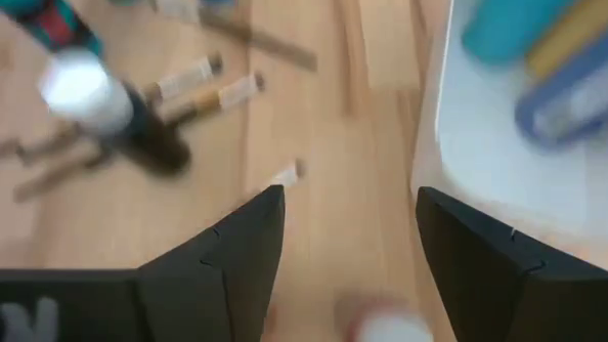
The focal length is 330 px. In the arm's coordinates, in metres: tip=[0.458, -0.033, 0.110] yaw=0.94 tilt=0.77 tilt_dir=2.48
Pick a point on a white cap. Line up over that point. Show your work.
White cap: pixel (85, 96)
Going straight down, the gripper lands at: (335, 260)
Gap right in the picture ≈ -0.111 m
Gap up in the picture ≈ 0.052 m
Picture right, in the arm's axes = (cos(yaw), sin(yaw)) = (cos(0.94), sin(0.94)) = (0.590, 0.808)
Picture up, in the arm's axes = (-sin(yaw), cos(yaw)) = (-0.808, 0.590)
Move = gap right · picture right + gap up · picture up = -0.111 · (0.590, 0.808) + 0.052 · (-0.808, 0.590) = (-0.108, -0.059) m
Target = tip + move = (0.458, -0.033) + (-0.108, -0.059) = (0.350, -0.092) m
Length of the move = √((-0.108)² + (-0.059)²) = 0.123 m
Lined up already (within 0.02 m)? 0.123 ≥ 0.02, so no
